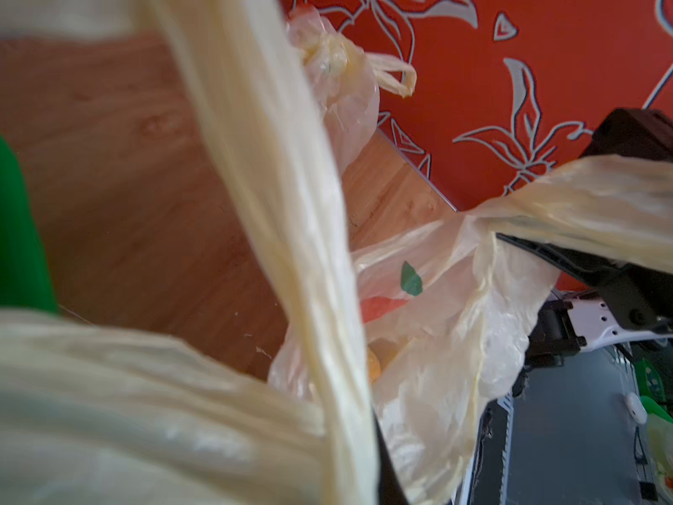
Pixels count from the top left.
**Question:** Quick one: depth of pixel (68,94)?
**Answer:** approximately 33.9 centimetres

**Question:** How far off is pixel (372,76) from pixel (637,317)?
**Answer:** approximately 32.3 centimetres

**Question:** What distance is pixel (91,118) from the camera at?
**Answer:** approximately 34.0 centimetres

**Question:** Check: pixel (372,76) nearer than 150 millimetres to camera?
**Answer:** nope

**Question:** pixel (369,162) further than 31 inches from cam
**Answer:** nope

